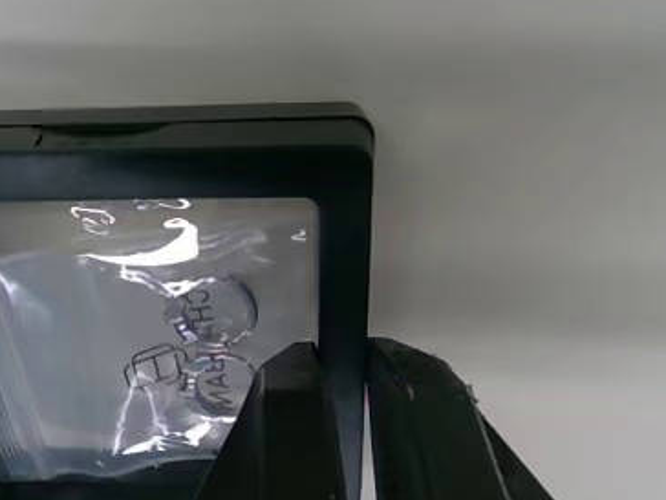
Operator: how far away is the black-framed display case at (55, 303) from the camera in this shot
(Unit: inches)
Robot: 4.1
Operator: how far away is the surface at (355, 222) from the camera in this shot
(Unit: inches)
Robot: 3.5
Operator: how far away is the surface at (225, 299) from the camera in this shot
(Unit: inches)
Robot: 4.1
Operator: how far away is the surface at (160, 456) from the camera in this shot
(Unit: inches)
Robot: 4.5
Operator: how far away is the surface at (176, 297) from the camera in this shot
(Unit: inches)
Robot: 4.1
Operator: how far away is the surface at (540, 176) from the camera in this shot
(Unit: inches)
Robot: 4.3
